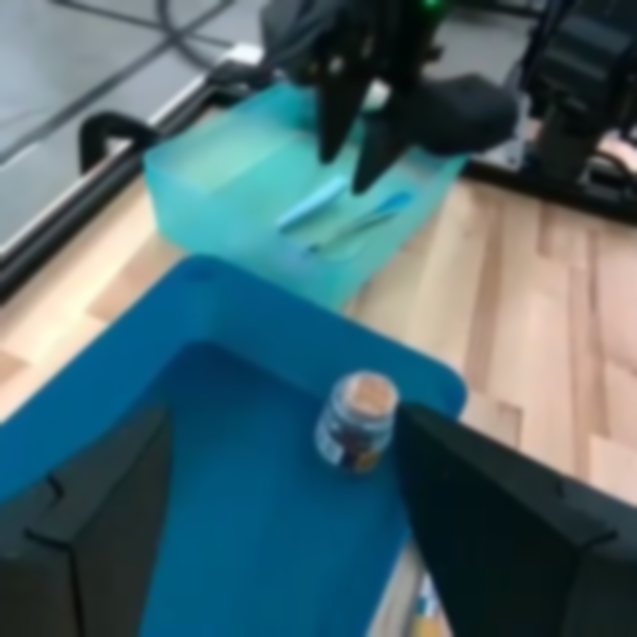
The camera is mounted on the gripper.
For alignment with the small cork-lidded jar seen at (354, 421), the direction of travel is right.
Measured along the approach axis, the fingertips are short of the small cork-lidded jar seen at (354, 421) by 175 mm.
